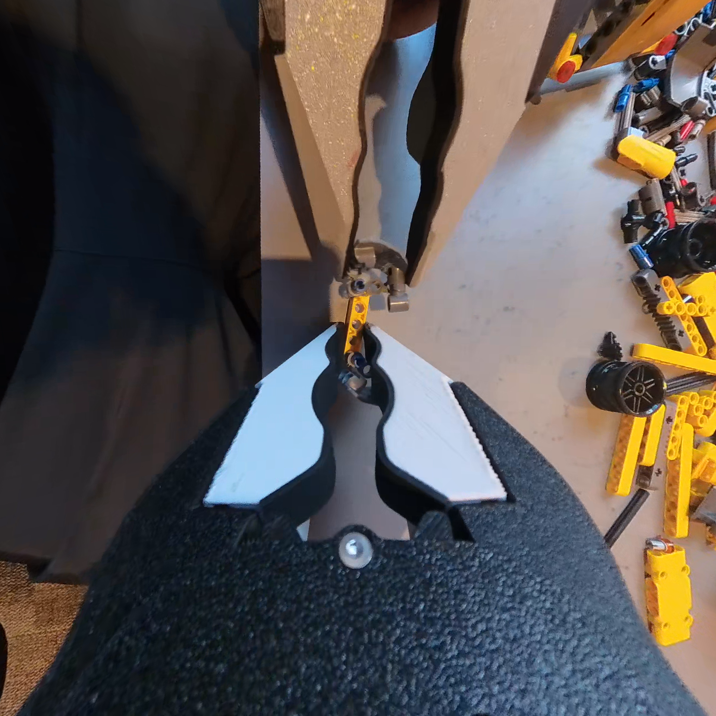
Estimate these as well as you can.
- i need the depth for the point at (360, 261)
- 4.1 in
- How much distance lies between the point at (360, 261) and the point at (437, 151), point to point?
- 1.6 in
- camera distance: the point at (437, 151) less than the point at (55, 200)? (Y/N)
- Y
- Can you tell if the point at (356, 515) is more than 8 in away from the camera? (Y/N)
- N
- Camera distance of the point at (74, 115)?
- 7.8 in
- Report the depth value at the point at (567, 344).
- 7.0 in
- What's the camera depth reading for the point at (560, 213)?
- 6.9 in
